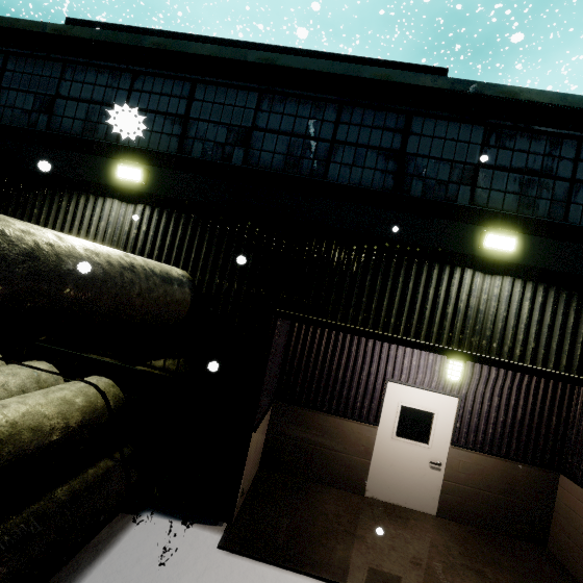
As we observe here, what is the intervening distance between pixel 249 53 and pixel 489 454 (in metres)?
8.87

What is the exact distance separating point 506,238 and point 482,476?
4993 millimetres

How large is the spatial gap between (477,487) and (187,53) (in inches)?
394

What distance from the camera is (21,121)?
644 cm

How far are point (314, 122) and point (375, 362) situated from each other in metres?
4.91

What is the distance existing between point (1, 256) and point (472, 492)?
848 centimetres

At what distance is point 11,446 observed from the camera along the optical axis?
3552mm

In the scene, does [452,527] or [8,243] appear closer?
[8,243]

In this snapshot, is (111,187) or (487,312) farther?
(111,187)

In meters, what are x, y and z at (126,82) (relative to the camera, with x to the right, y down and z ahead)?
(-3.06, -3.89, 6.24)

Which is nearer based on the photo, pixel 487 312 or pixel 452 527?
pixel 487 312

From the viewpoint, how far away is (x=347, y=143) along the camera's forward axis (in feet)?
18.7

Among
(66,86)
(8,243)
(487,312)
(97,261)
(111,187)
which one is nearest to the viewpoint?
(8,243)

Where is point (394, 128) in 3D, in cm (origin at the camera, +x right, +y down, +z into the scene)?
(175, -277, 562)

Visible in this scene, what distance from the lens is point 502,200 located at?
17.5ft

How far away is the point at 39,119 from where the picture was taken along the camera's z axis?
21.0ft

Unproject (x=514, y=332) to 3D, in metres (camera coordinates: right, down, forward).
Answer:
(3.43, 0.63, 5.05)

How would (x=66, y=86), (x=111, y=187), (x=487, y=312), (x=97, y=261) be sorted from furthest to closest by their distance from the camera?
(x=66, y=86), (x=111, y=187), (x=487, y=312), (x=97, y=261)

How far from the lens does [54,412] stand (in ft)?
13.8

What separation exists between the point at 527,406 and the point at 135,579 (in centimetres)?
737

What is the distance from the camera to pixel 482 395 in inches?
272

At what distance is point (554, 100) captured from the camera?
5.08 meters

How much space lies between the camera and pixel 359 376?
721 cm
